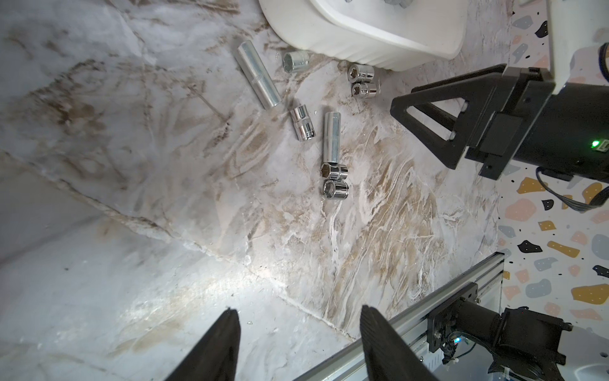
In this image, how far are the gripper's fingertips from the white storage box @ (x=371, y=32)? Roughly 187 mm.
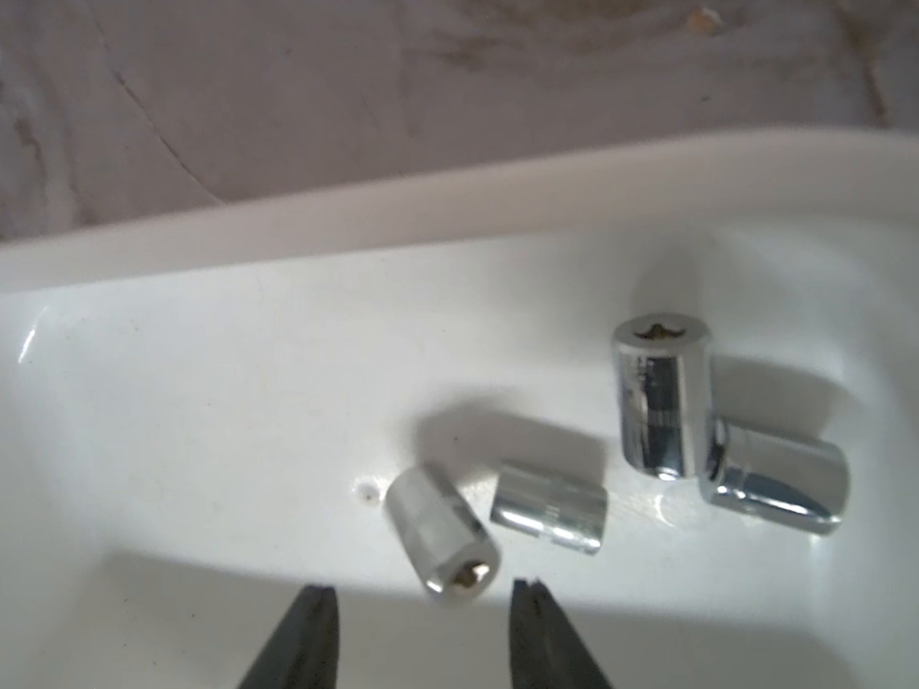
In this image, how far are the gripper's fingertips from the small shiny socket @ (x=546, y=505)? Roughly 43 mm.
